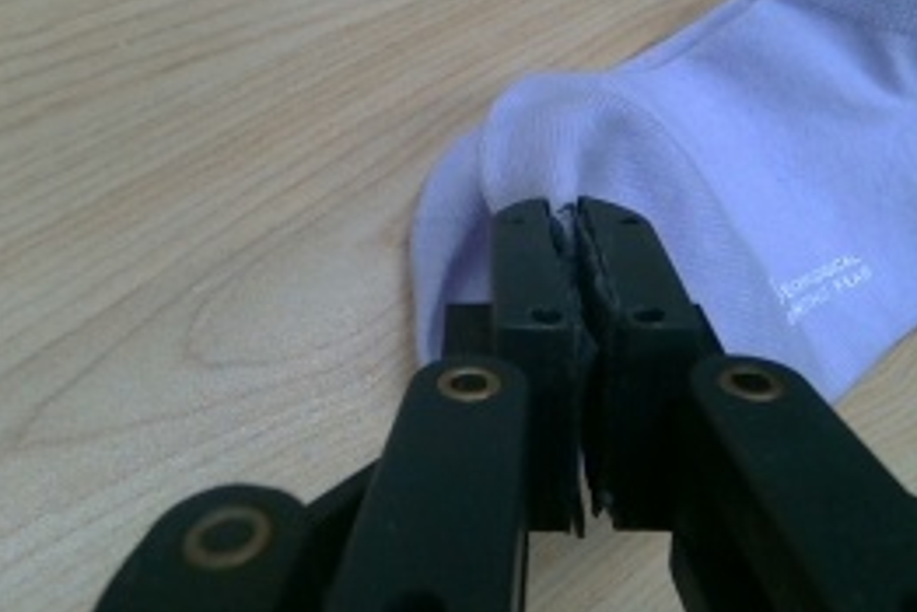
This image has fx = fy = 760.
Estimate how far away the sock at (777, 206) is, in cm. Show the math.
True size: about 9.0 cm
Edge pixels: (697, 32), (856, 379)
Apparent size = sqrt((856 - 697)^2 + (379 - 32)^2) = 382 px
Depth = focal length * true size / apparent size = 760 * 9.0 / 382 = 17.9 cm
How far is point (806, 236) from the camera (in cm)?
17.4
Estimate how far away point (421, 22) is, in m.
0.179
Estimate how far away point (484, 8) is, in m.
0.186
